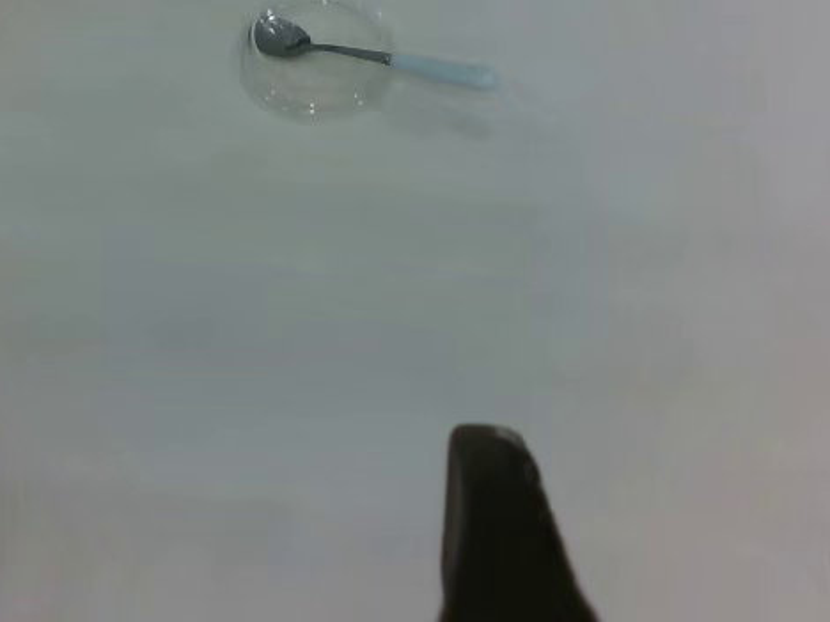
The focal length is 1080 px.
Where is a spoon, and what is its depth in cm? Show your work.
Location: (277, 36)
Edge pixels: (254, 30), (492, 89)
Span in the image = sqrt((492 - 254)^2 + (89 - 30)^2) = 245 px
Actual span ≈ 13.5 cm
Distance from the camera = focal length * actual span / span in the image = 1080 * 13.5 / 245 = 59.5 cm
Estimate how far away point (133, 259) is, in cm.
53.5
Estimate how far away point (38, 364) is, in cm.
50.8
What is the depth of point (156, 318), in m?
0.518
